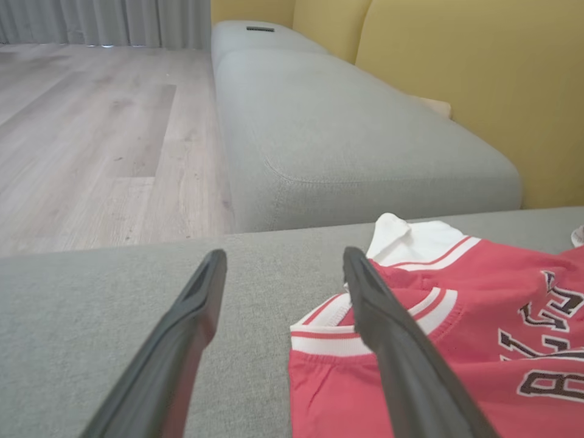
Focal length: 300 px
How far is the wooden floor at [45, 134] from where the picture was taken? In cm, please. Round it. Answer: 122 cm
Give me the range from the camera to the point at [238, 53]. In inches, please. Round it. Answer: 46 in
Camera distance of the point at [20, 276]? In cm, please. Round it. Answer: 23 cm
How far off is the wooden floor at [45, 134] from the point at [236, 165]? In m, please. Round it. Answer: 1.12 m
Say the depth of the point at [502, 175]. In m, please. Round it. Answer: 0.59 m
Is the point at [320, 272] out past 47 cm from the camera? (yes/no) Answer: no
